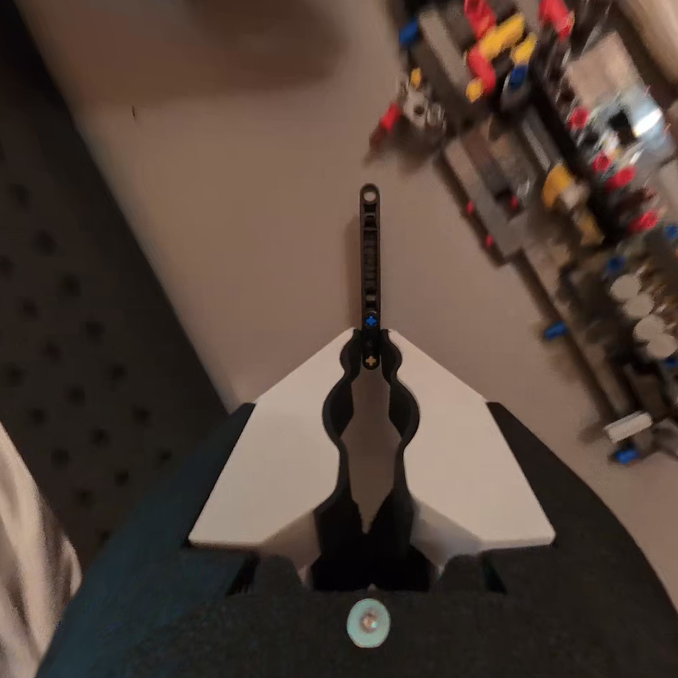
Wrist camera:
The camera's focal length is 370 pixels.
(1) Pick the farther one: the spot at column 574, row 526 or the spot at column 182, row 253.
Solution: The spot at column 182, row 253 is farther.
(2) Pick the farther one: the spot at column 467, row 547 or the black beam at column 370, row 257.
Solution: The black beam at column 370, row 257 is farther.
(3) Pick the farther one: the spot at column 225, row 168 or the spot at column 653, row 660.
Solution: The spot at column 225, row 168 is farther.
